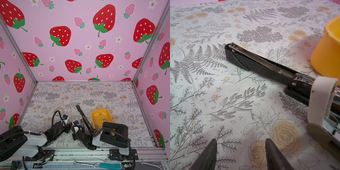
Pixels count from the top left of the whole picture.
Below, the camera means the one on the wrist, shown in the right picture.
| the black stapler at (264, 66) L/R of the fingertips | Right |
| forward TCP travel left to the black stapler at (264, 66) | 10 cm |
